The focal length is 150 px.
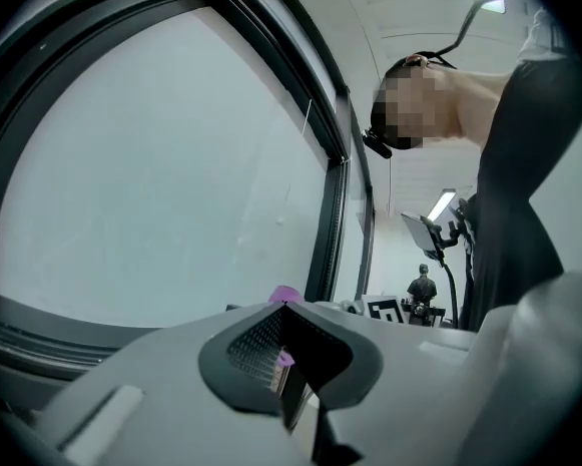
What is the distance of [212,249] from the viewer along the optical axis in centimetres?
27.4

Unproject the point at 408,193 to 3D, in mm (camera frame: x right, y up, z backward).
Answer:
(1976, 649, -2160)

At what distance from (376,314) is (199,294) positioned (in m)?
0.307

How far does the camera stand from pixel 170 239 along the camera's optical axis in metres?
0.206

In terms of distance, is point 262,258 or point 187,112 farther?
point 262,258

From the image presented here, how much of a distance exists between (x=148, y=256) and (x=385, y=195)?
300.2 cm

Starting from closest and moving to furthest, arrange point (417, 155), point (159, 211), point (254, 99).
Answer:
point (159, 211) → point (254, 99) → point (417, 155)

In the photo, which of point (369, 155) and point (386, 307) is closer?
point (386, 307)

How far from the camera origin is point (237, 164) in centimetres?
30.7

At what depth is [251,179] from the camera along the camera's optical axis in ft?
1.135

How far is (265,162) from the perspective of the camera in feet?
1.248

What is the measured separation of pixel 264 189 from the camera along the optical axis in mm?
387

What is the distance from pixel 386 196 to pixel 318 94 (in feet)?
8.532

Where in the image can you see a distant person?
(422, 288)

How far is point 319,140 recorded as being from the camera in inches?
23.86

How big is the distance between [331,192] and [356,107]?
1112 mm

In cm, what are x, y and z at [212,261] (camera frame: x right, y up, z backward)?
(-15.4, -5.6, -27.5)

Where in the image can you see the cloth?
(283, 294)

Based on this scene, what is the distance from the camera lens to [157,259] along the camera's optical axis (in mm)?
188
